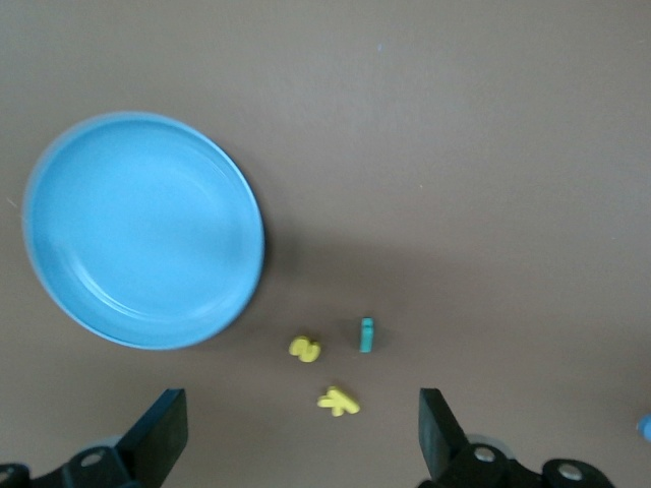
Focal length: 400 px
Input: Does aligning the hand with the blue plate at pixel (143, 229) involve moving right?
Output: No
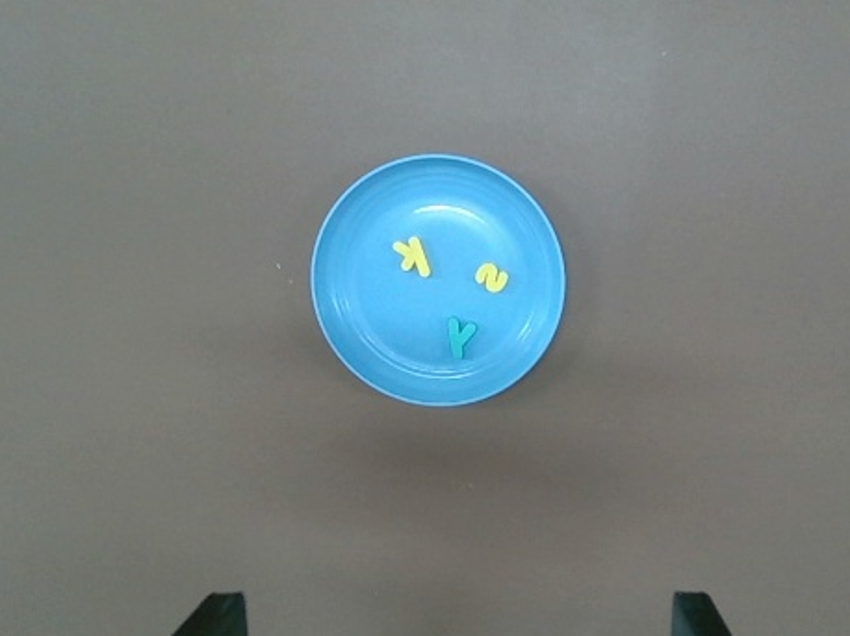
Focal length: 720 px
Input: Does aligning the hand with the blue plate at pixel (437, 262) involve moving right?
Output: No
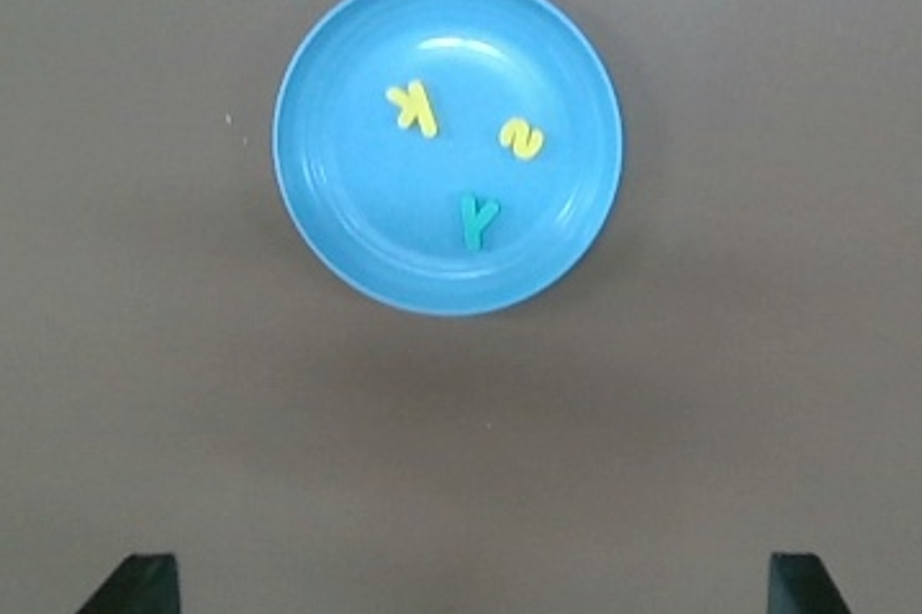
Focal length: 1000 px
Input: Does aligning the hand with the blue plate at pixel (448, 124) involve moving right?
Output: No
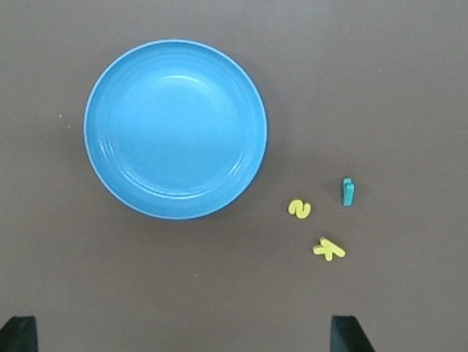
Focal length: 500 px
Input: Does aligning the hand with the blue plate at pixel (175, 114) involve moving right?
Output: No
